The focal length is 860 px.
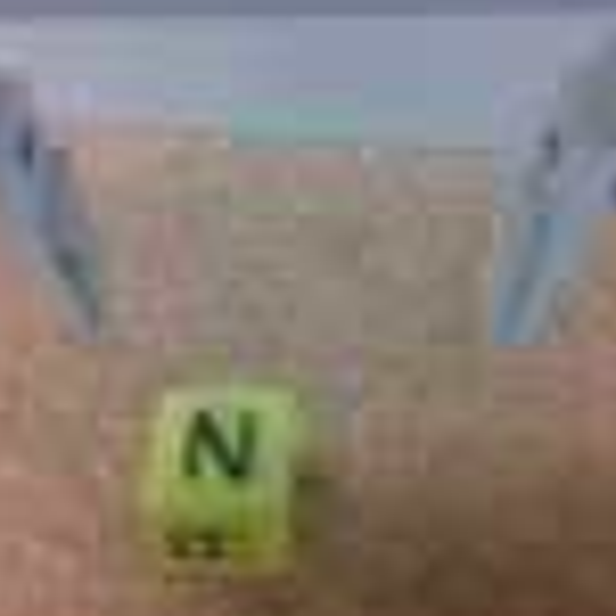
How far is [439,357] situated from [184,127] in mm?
157

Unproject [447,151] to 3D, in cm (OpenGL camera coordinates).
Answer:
(5.7, 6.4, -35.0)

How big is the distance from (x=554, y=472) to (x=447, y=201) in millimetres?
122

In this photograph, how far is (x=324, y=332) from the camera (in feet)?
0.933

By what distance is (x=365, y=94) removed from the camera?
0.360 metres

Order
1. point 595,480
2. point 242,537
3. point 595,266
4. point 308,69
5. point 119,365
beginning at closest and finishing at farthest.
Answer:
point 242,537 → point 595,480 → point 119,365 → point 595,266 → point 308,69

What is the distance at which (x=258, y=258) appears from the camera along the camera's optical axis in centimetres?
31.0

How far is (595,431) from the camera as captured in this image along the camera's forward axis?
25.5 cm

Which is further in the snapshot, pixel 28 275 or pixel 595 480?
pixel 28 275

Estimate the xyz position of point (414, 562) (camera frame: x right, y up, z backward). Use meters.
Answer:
(0.028, -0.067, -0.228)

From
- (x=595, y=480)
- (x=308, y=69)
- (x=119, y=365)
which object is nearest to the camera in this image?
(x=595, y=480)

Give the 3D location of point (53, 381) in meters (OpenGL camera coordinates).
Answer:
(-0.080, -0.023, -0.273)

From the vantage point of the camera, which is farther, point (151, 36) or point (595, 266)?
point (151, 36)

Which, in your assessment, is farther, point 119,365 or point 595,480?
point 119,365

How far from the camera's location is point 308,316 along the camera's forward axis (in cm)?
29.0

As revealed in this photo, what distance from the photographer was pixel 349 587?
0.735 ft

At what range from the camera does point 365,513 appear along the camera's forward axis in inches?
9.39

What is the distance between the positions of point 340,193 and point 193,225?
0.192 feet

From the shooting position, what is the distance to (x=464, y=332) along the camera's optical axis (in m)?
0.283

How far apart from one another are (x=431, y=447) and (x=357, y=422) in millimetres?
23

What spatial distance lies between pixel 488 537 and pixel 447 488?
1.8 cm

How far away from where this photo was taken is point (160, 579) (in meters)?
0.227
